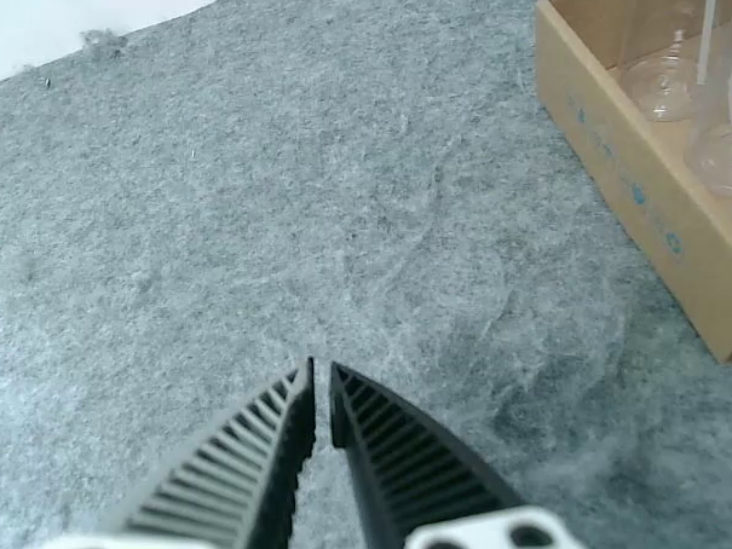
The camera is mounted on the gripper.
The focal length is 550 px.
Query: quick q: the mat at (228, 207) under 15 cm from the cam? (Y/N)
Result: N
